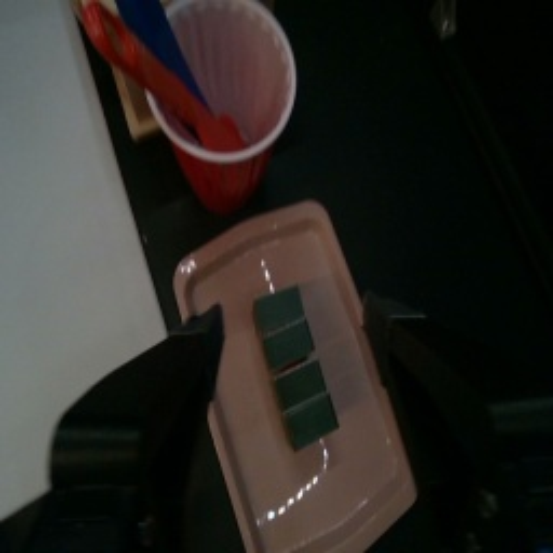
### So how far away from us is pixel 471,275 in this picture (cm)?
34.8 cm

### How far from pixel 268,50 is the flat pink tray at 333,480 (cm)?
27.1 cm

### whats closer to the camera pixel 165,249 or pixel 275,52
pixel 275,52

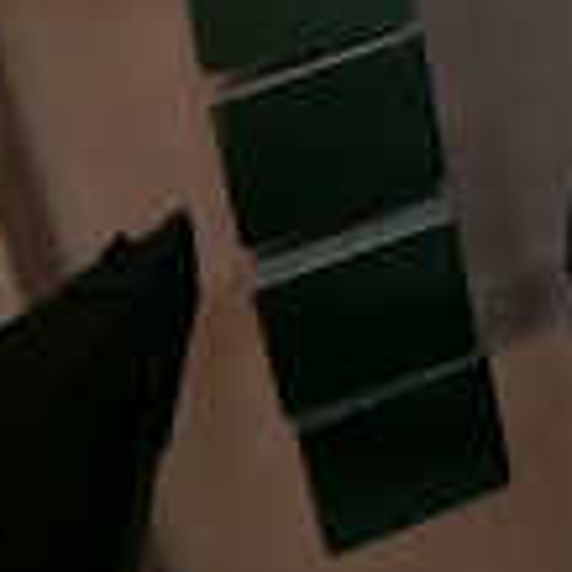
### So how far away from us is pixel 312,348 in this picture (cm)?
14.7 cm

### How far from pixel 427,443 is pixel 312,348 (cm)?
2.5 cm

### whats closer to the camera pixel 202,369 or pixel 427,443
pixel 427,443

